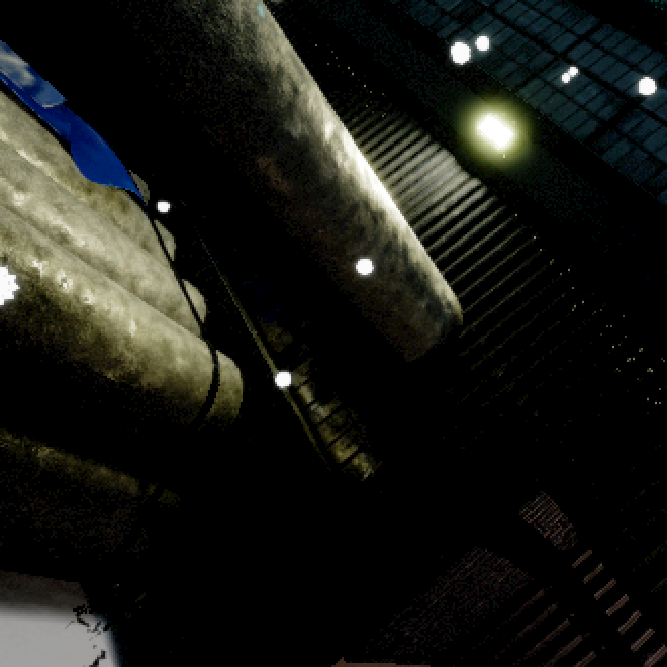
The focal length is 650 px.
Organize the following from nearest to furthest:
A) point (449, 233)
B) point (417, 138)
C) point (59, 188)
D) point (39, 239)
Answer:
point (39, 239)
point (59, 188)
point (449, 233)
point (417, 138)

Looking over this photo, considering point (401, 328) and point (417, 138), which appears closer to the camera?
point (401, 328)

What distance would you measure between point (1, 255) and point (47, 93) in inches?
114

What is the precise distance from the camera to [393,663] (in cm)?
586

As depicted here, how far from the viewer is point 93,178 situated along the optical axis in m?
6.42

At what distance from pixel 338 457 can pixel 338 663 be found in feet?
5.13

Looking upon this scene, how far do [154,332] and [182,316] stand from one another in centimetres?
129

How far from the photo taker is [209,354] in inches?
236

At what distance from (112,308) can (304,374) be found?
204cm

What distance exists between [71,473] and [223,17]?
3.51 meters

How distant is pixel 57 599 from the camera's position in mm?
5639

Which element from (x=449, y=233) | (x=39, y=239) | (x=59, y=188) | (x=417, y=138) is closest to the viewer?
(x=39, y=239)

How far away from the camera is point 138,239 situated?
714cm

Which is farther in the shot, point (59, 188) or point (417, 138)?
point (417, 138)

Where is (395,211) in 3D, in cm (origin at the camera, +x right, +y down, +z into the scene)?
(46, -89, 456)

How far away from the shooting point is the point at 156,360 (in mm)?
5348

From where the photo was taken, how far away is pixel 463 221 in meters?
6.19

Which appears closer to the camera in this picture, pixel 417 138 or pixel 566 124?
pixel 566 124

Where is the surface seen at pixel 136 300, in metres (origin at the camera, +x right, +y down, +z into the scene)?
(-1.48, -0.30, 5.40)

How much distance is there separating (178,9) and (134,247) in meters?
3.71

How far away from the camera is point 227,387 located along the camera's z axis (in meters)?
6.08

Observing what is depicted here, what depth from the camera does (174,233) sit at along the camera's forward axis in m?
8.10

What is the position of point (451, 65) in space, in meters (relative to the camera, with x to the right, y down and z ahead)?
(1.40, -3.18, 7.24)
